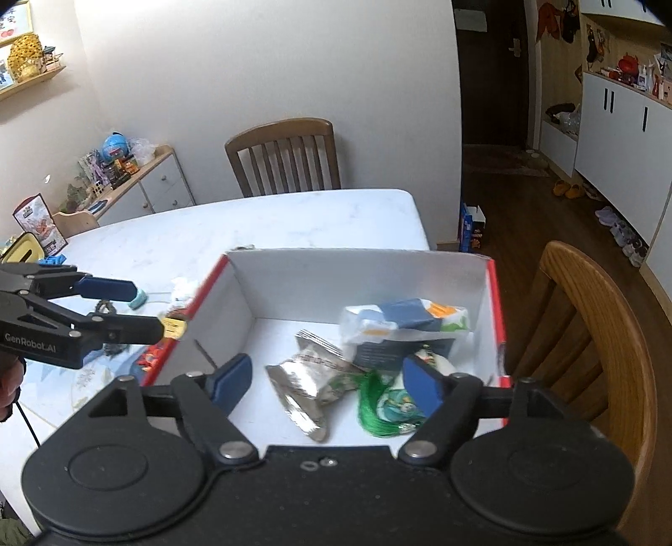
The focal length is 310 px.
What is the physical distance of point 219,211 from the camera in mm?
658

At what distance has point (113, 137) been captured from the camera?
1094mm

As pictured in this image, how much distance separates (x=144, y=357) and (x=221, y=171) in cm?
117.1

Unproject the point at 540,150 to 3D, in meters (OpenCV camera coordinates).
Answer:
(1.897, -1.226, 2.150)

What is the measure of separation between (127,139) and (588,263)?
1.748 meters

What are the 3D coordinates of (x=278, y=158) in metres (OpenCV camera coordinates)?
(-0.211, -0.529, 1.205)

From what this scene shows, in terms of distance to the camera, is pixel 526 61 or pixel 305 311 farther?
pixel 526 61

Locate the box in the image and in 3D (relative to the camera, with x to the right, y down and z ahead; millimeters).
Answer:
(371, 283), at (42, -4, 314)

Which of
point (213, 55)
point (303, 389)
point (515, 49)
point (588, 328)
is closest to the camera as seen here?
point (303, 389)

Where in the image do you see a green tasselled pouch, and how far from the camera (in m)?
[387, 408], 0.256 m

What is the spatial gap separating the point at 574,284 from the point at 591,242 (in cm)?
164.8

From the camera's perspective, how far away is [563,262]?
1.215ft

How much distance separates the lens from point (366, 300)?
0.331m

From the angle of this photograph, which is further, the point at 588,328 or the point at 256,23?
the point at 256,23

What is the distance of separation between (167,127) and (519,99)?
2.747 m

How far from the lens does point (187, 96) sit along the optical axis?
105.8 cm

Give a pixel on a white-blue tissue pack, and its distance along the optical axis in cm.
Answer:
(403,319), 26.3 cm

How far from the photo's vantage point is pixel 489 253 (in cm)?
149.4

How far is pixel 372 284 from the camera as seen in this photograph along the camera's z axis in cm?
31.4

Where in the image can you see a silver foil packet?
(307,378)

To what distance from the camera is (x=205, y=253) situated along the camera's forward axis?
54.3 cm
